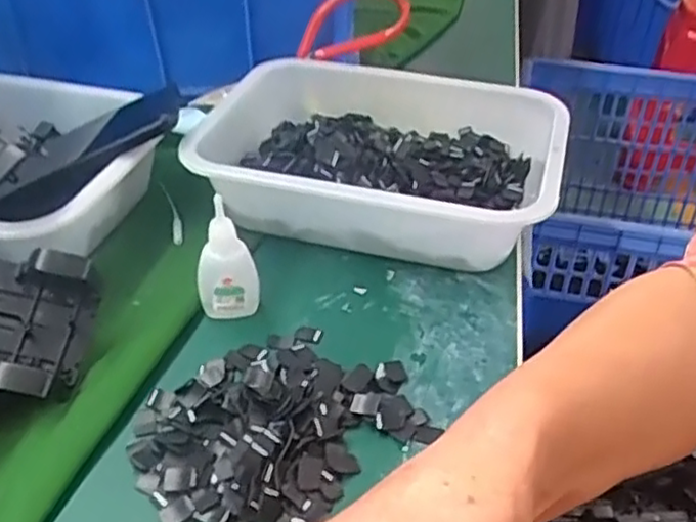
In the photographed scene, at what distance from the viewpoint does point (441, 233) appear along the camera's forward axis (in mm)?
439

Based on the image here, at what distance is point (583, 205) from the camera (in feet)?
5.920

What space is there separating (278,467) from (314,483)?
1.9 cm

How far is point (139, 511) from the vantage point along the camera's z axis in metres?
0.337

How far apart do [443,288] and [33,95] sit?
1.146 ft

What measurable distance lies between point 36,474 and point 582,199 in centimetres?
163.0

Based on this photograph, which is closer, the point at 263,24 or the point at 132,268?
the point at 132,268

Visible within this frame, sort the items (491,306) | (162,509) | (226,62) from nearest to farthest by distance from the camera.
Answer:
(162,509) < (491,306) < (226,62)

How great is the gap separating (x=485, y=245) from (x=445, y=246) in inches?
1.01

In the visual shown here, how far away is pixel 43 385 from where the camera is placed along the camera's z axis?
14.64 inches

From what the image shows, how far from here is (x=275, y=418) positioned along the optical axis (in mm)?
363

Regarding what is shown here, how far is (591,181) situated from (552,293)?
2.253ft

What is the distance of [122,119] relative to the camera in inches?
21.88

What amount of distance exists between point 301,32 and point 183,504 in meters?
0.448

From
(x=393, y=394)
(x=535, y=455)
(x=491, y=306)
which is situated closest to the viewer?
(x=535, y=455)

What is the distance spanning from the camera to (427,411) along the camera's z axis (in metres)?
0.382

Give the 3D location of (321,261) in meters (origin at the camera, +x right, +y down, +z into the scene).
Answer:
(-0.018, 0.000, 0.488)

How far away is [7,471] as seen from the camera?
0.353m

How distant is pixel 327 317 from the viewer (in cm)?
44.2

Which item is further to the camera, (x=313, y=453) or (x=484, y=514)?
(x=313, y=453)

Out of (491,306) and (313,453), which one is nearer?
(313,453)

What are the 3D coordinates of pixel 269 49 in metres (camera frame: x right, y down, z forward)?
(-0.071, -0.190, 0.648)

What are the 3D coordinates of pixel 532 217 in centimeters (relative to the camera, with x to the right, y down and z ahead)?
(10.7, -2.5, 41.8)
